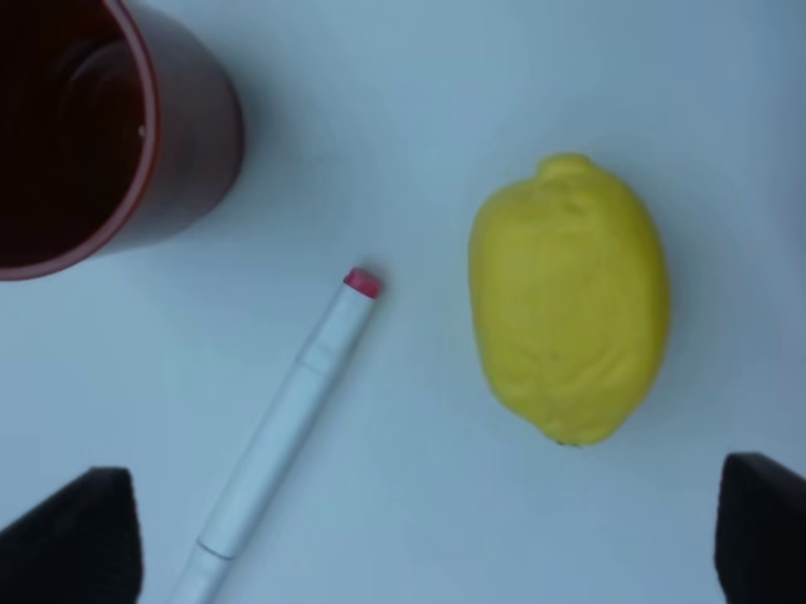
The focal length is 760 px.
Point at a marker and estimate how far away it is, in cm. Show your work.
Pixel: (267, 459)
Edges: (257, 431), (297, 453)
Apparent size = sqrt((297 - 257)^2 + (453 - 431)^2) = 46 px
True size ≈ 1.7 cm
Distance = focal length * true size / apparent size = 760 * 1.7 / 46 = 28.1 cm
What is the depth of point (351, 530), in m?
0.29
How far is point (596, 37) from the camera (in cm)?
25.2
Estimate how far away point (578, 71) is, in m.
0.26
